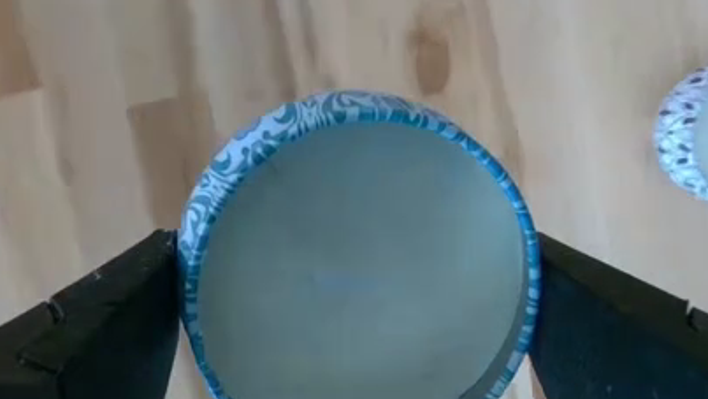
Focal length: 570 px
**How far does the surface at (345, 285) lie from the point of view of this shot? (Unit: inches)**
4.0 inches

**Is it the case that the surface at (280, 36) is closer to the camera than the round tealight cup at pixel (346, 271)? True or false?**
false

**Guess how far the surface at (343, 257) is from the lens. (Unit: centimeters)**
10.0 centimeters

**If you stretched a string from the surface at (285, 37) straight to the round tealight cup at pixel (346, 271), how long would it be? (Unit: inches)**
7.8 inches

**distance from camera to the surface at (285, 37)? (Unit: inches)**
10.7 inches

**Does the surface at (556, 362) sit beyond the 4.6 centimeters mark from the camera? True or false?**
true

